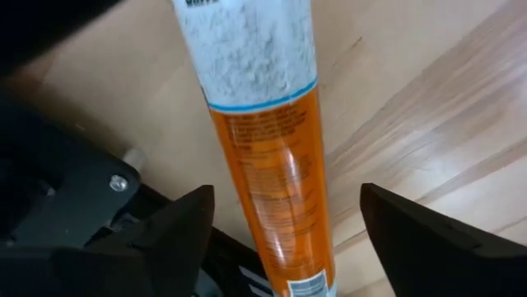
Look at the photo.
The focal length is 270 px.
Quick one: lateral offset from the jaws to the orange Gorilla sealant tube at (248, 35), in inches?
left by 0.6 in

